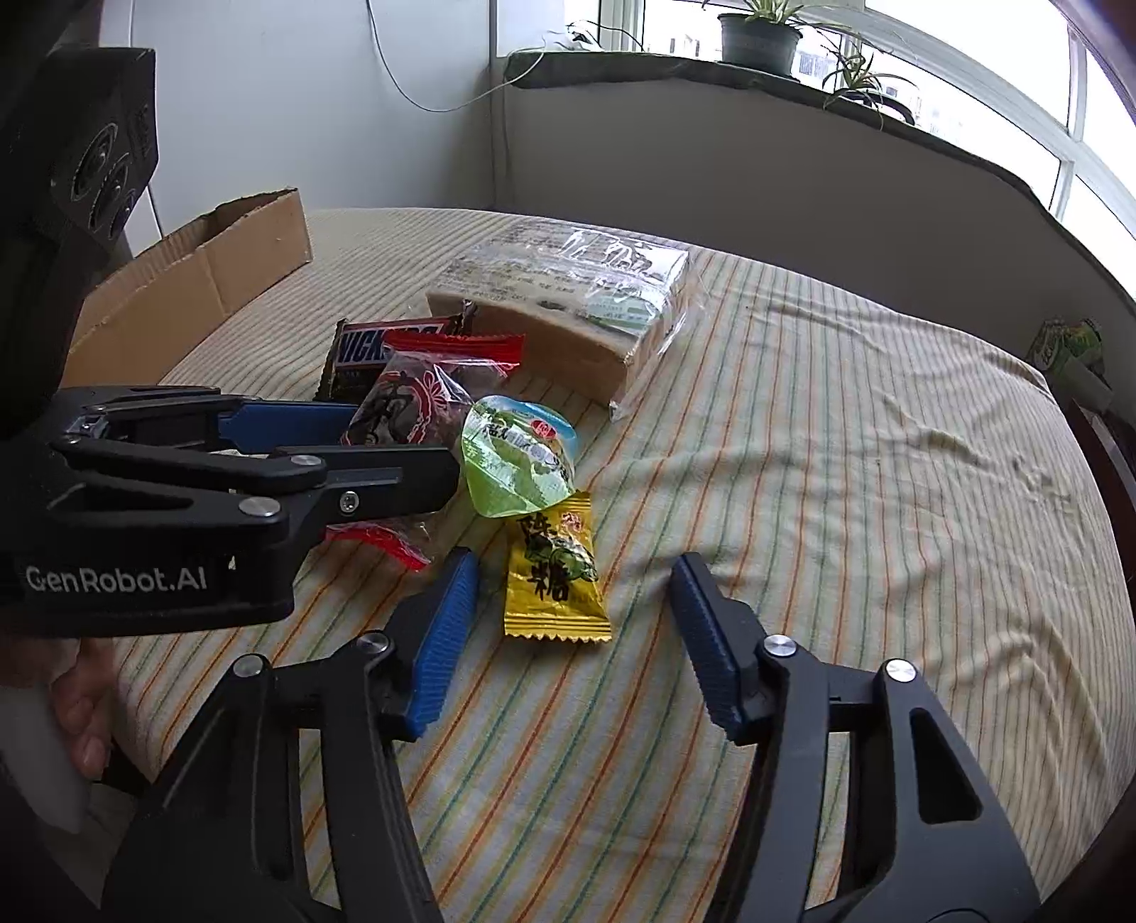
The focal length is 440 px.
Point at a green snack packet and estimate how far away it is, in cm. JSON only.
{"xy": [518, 450], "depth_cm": 12.6}
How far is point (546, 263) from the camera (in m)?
0.179
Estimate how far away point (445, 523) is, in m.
0.130
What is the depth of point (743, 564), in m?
0.122
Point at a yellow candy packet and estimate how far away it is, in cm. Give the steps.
Pixel: (554, 597)
Endpoints: (508, 566), (596, 566)
Span in the image = 596 − 508 = 88 px
Actual span ≈ 2.3 cm
Distance from the camera = focal length × actual span ÷ span in the image = 440 × 2.3 ÷ 88 = 11.5 cm
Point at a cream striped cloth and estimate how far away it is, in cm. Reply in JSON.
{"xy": [870, 476], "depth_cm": 14.8}
